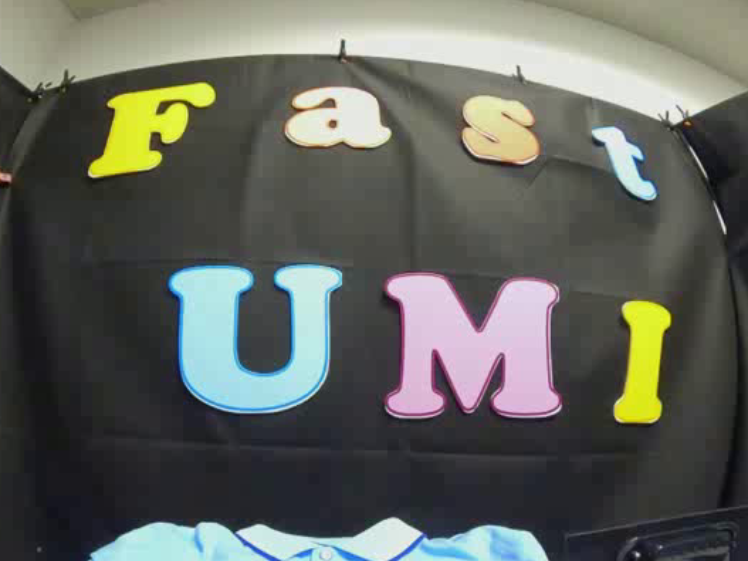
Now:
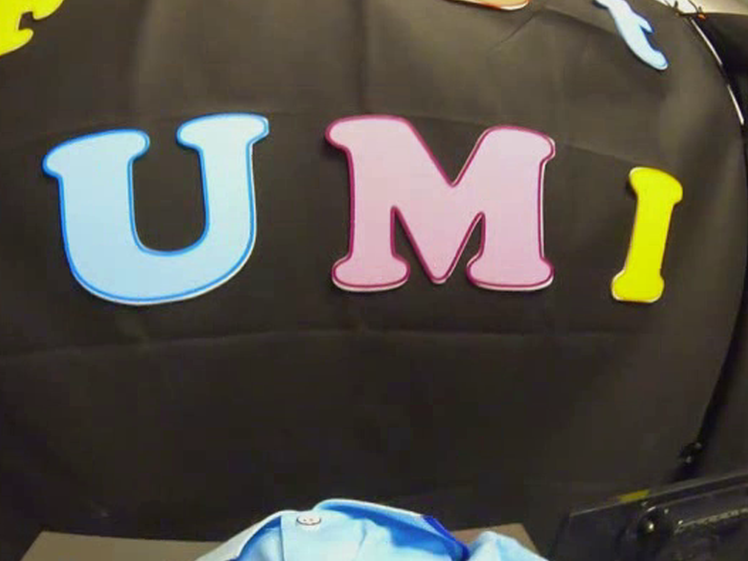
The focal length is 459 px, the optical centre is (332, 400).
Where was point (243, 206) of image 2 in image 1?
[320, 343]
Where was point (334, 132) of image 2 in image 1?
[390, 286]
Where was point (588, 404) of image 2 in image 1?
[598, 513]
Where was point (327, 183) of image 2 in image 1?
[384, 327]
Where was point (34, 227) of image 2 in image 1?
[154, 333]
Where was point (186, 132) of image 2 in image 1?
[281, 277]
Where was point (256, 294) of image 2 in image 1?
[324, 412]
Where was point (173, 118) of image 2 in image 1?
[271, 262]
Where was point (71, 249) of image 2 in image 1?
[184, 359]
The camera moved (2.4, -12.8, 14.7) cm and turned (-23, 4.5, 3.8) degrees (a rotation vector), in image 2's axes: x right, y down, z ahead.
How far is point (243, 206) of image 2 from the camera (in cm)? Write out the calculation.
Match in image 1: (320, 343)
Lens distortion: too large to triangulate
Depth by eye ≈ 58.7 cm
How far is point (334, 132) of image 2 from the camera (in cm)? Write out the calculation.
Match in image 1: (390, 286)
Lens distortion: too large to triangulate
Depth by eye ≈ 55.5 cm
